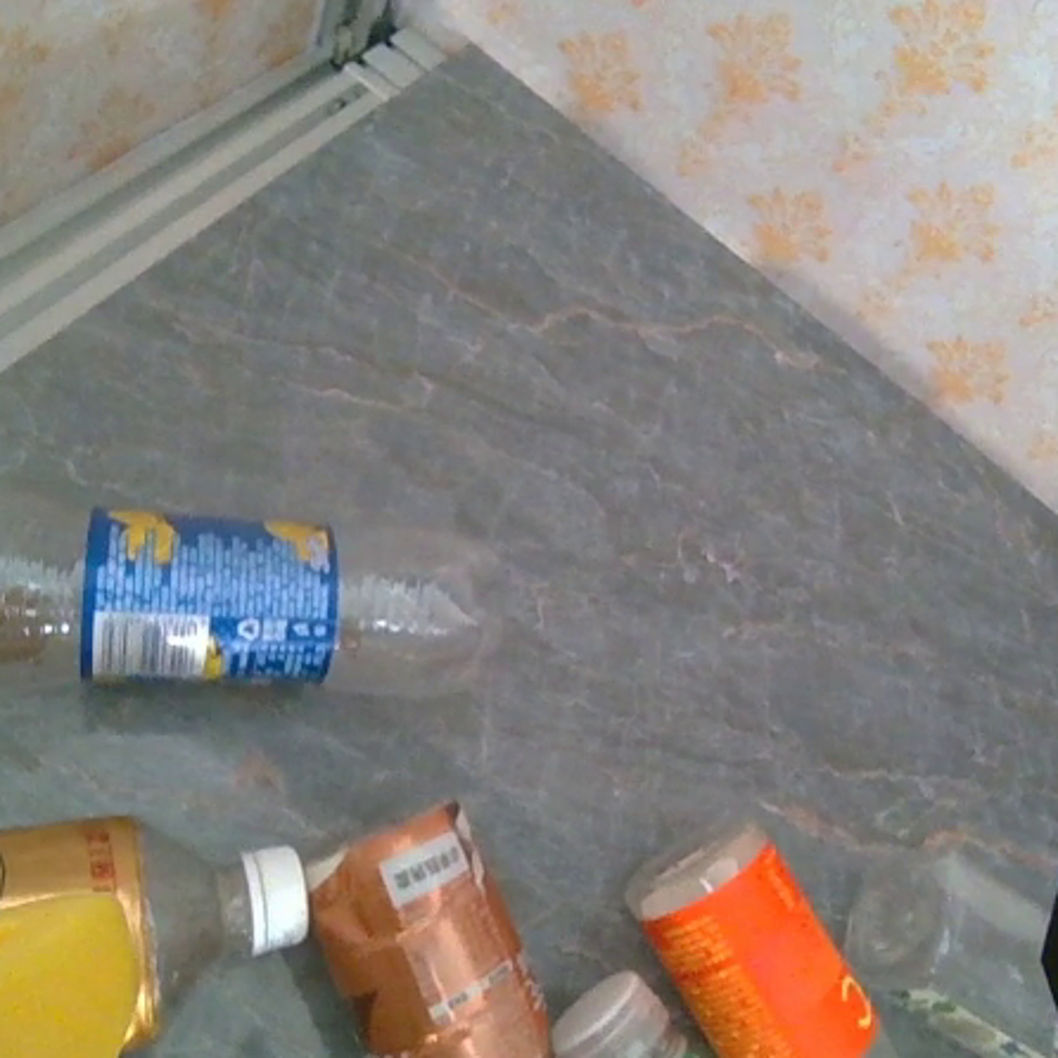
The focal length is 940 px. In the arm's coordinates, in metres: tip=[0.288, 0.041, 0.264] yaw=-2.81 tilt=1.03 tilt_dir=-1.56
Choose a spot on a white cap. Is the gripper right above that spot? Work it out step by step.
White cap: at (278, 883)
Where the gripper would land: (227, 1026)
Gap right in the picture ≈ 0.002 m
Gap up in the picture ≈ 0.037 m
Picture right, in the arm's axes = (cos(yaw), sin(yaw)) = (cos(-2.81), sin(-2.81)) = (-0.946, -0.326)
Picture up, in the arm's axes = (-sin(yaw), cos(yaw)) = (0.326, -0.946)
Move = gap right × picture right + gap up × picture up = 0.002 × (-0.946, -0.326) + 0.037 × (0.326, -0.946) = (0.010, -0.036) m
New position = tip + move = (0.288, 0.041) + (0.010, -0.036) = (0.298, 0.005) m
Distance to move = √(0.010² + (-0.036)²) = 0.037 m
Lined up (within 0.02 m)? 0.037 ≥ 0.02, so no
